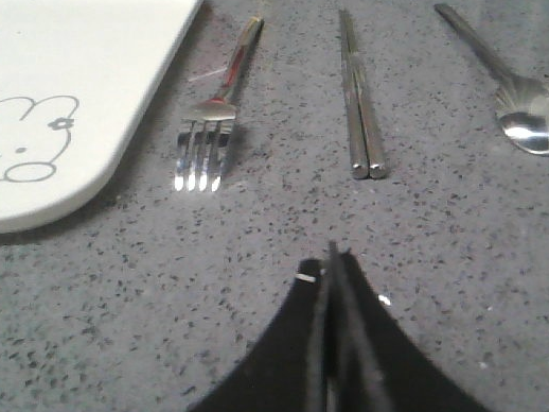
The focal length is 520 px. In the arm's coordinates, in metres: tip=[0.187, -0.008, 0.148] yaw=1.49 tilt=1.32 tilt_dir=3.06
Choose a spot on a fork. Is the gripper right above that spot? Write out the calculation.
Fork: pixel (213, 124)
Where the gripper would land: (341, 403)
Offset right in the image ≈ -0.052 m
Offset up in the image ≈ 0.119 m
Image right, in the arm's axes = (cos(yaw), sin(yaw)) = (cos(1.49), sin(1.49)) = (0.081, 0.997)
Image up, in the arm's axes = (-sin(yaw), cos(yaw)) = (-0.997, 0.081)
Move = offset right * image right + offset up * image up = -0.052 * (0.081, 0.997) + 0.119 * (-0.997, 0.081) = (-0.123, -0.042) m
Target = tip + move = (0.187, -0.008) + (-0.123, -0.042) = (0.064, -0.050) m
Distance to move = sqrt((-0.123)^2 + (-0.042)^2) = 0.130 m
Lined up (within 0.02 m)? 0.130 >= 0.02, so no
